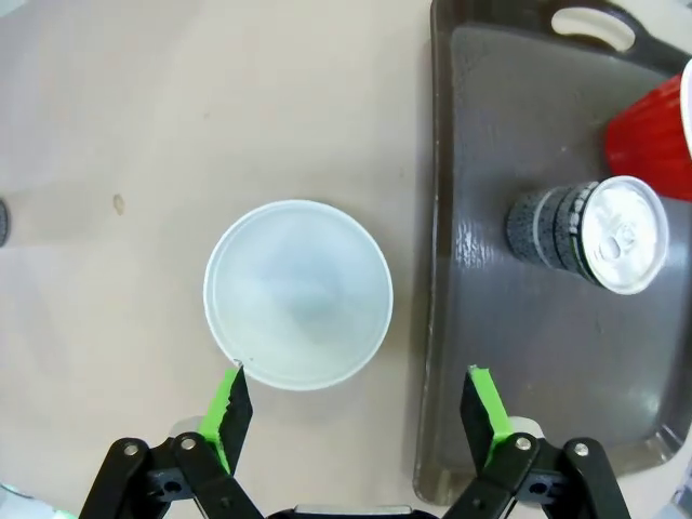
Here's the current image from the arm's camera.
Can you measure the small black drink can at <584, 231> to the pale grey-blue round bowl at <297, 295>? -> about 187 mm
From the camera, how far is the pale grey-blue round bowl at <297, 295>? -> about 270 mm
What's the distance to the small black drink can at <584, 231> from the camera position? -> about 147 mm
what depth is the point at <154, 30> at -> about 247 mm
